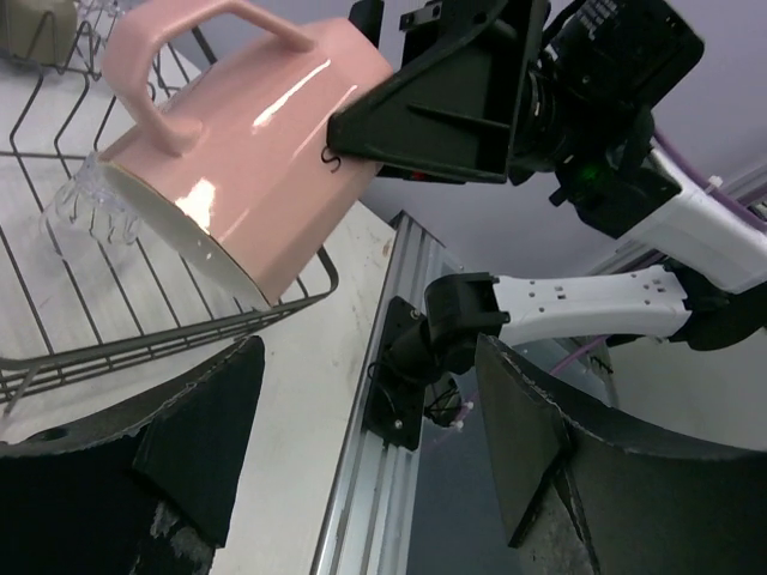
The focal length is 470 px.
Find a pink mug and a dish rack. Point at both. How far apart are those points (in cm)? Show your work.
Pink mug: pixel (228, 168), depth: about 15.6 cm
Dish rack: pixel (78, 322), depth: about 34.6 cm
Gap across the image: about 19.1 cm
Depth gap = 34.6 - 15.6 = 19.0 cm
Straight-line distance = sqrt(gap across the image^2 + depth gap^2) = sqrt(19.1^2 + 19.0^2) = 26.9 cm
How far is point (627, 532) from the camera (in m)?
0.063
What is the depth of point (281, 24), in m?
0.158
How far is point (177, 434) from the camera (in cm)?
9.2
